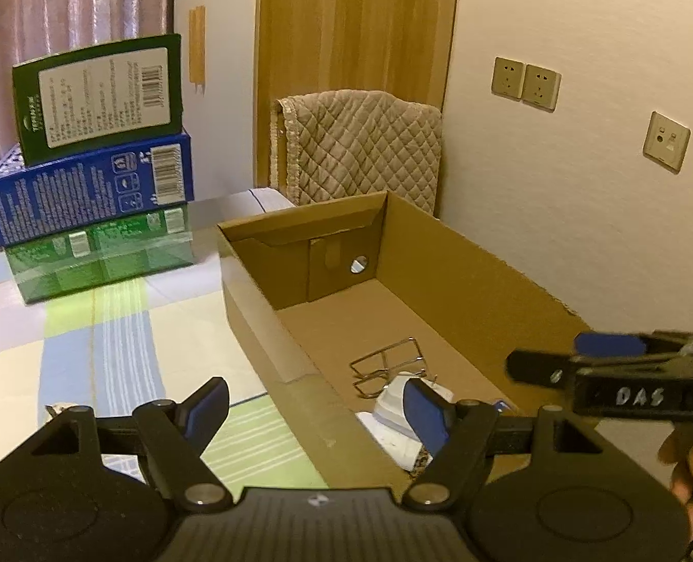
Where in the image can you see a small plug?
(58, 410)

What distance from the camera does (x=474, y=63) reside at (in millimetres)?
775

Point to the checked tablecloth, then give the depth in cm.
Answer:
(71, 335), 36.9 cm

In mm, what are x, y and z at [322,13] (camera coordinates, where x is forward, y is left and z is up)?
(597, 35, 509)

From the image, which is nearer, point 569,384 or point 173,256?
point 569,384

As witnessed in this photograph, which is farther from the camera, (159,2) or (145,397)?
(159,2)

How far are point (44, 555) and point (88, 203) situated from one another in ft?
1.498

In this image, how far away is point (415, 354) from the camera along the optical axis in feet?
1.365

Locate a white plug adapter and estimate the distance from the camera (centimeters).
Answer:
(391, 407), 30.6 centimeters

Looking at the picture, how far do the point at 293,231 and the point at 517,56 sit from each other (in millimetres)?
685

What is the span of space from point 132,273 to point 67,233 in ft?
0.355

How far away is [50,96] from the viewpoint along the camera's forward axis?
287 mm

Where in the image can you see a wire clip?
[386, 369]

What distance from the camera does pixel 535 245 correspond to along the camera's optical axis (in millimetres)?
801

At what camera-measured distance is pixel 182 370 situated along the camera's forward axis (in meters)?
0.360

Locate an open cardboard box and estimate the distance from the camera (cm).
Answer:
(460,279), 39.0 cm

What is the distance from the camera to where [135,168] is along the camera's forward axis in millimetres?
391

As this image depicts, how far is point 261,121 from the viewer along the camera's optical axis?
661mm

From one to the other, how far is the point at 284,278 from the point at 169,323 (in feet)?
0.484

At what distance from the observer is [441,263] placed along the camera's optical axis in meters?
0.410

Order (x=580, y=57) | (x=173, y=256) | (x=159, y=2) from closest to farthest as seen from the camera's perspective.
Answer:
(x=173, y=256)
(x=580, y=57)
(x=159, y=2)

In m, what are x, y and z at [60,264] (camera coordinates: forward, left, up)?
(0.392, 0.364, 0.024)
